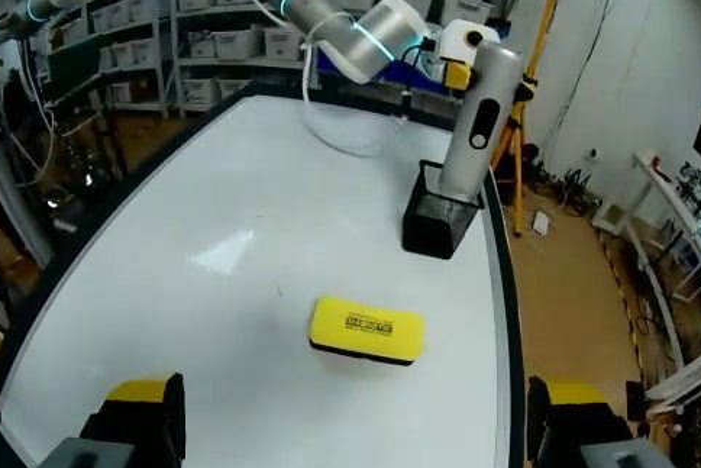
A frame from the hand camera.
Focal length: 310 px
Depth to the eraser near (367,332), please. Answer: 28.4 cm
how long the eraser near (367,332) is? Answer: 11.0 cm
